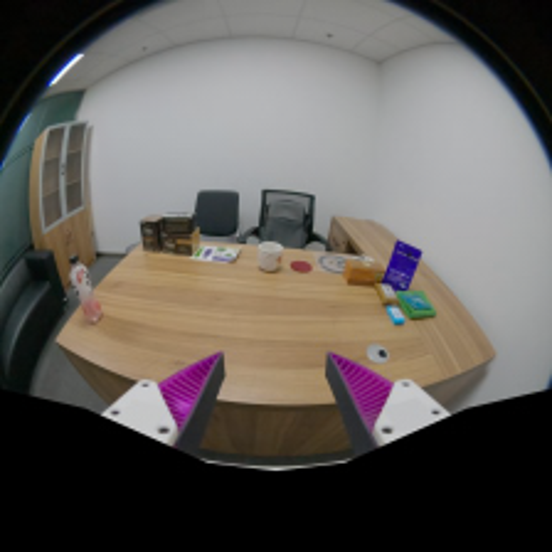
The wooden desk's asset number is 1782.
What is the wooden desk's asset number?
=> It is 1782.
What's the depth to the small white cup seen at column 269, row 257? Roughly is fine.
=> roughly 77cm
Estimate the camera's range to the surface at column 131, row 161. Roughly is fine.
=> roughly 160cm
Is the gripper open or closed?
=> The gripper is open.
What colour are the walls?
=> The walls are white.
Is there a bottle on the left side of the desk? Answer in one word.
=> Yes
Check whether the blue box seen at column 405, row 262 lies at a greater depth than the long wooden table seen at column 235, row 321. (Y/N)
=> Y
